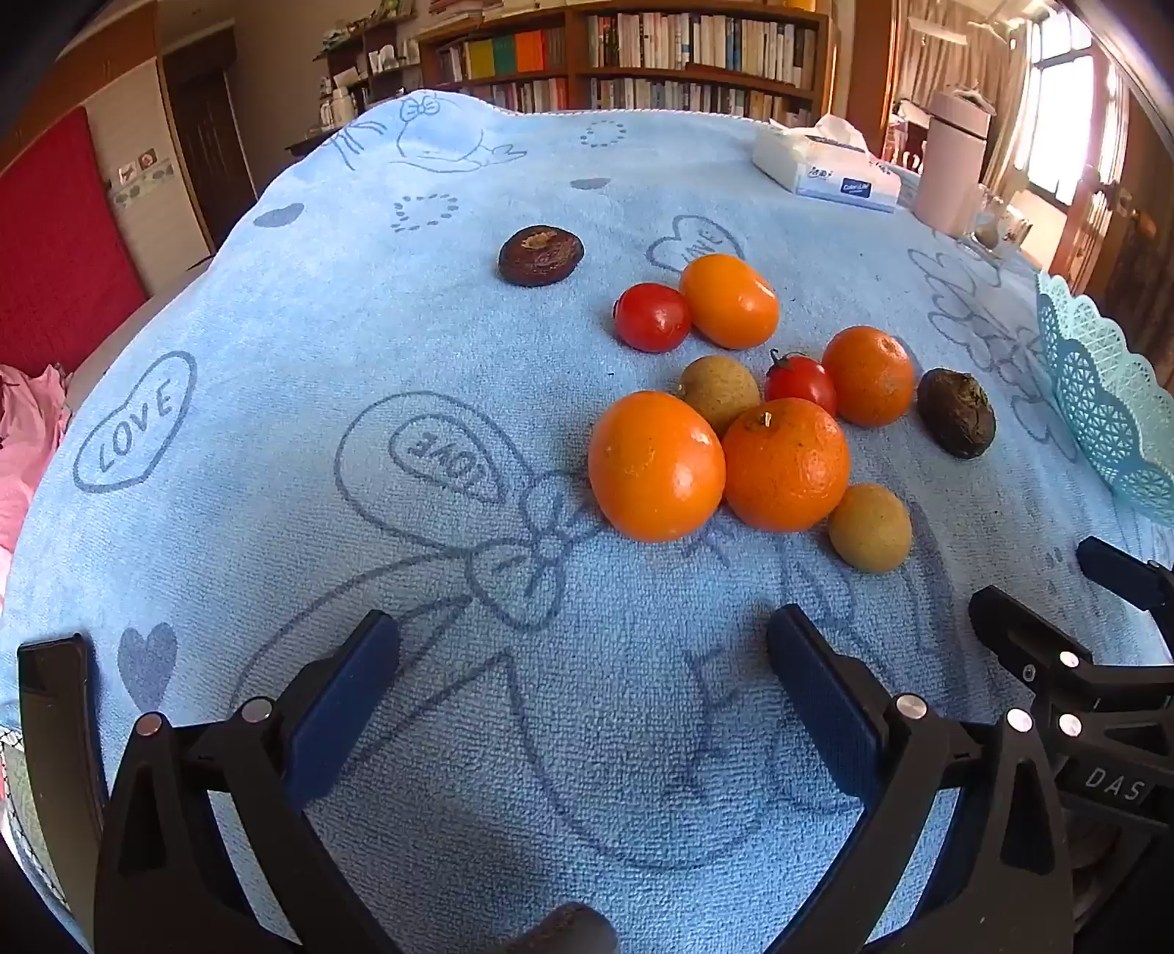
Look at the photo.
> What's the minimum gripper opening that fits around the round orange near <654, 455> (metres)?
0.035 m.
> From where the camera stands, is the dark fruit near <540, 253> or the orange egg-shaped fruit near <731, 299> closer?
The orange egg-shaped fruit.
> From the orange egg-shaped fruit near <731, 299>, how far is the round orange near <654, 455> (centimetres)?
9.1 cm.
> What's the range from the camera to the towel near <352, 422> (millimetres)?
154 mm.
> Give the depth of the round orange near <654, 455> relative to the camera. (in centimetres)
10.7 cm.
